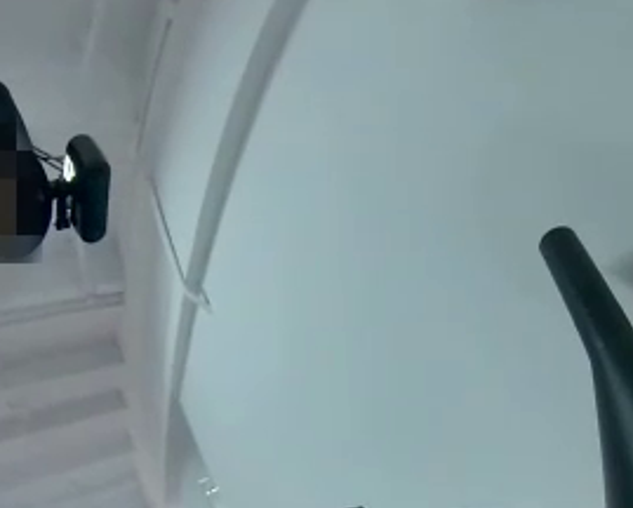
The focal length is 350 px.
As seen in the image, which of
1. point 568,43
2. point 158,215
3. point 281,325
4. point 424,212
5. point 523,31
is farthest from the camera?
point 158,215

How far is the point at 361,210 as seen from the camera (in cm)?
65.1

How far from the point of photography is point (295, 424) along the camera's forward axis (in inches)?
34.68

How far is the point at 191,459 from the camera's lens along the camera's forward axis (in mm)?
2513

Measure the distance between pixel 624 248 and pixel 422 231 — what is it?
29.0 cm

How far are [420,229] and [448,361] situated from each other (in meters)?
0.211

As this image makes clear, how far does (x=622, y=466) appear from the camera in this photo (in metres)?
0.143

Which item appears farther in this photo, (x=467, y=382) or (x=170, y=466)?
(x=170, y=466)

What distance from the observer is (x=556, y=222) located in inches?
14.54

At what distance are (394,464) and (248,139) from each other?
88.5cm

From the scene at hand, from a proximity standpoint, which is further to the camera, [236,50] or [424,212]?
[236,50]

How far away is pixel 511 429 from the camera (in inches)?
15.90

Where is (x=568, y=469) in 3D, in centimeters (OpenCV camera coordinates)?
(32.3, 27.4, 33.1)

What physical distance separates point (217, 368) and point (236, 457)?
14.75 inches

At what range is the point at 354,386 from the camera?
67.9 centimetres

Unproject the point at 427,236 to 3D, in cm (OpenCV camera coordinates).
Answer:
(16.6, -3.1, 53.1)

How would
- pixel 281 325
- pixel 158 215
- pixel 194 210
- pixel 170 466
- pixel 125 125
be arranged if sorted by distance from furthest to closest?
pixel 170 466 > pixel 125 125 > pixel 158 215 > pixel 194 210 > pixel 281 325

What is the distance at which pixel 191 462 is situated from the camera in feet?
8.338

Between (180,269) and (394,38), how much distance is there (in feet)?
3.600

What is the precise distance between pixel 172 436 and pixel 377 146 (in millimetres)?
2374

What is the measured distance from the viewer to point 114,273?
8.499 feet

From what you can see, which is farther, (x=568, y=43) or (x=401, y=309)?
(x=401, y=309)

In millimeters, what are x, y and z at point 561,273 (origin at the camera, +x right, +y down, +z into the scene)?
(216, 10, 272)
